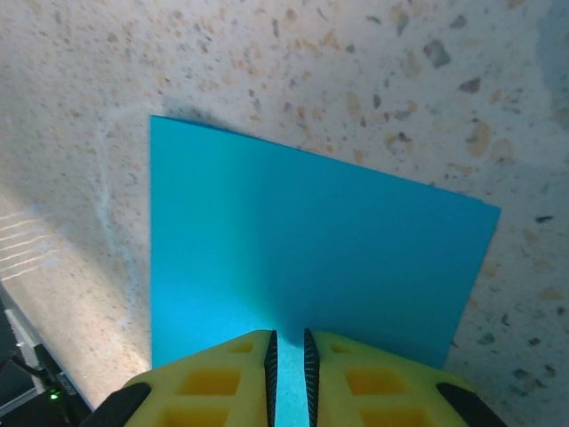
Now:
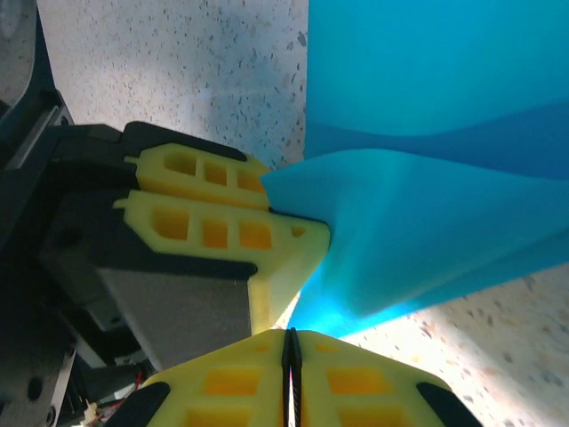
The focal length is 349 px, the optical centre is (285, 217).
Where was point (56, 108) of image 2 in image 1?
out of view
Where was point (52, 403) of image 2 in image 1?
out of view
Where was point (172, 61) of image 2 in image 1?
[74, 214]
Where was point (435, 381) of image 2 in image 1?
on the gripper
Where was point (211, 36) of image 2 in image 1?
[107, 225]
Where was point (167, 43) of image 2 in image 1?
[68, 198]
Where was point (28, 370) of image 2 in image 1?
out of view
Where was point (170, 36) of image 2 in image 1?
[70, 195]
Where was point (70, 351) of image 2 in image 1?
out of view
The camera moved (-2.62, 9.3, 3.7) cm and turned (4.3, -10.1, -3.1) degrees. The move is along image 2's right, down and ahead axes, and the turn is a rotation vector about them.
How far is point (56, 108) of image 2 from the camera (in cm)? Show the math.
Match in image 1: out of view, so can't triangulate
Depth ≈ 12.1 cm
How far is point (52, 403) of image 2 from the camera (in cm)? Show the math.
Match in image 1: out of view, so can't triangulate
Depth ≈ 9.5 cm
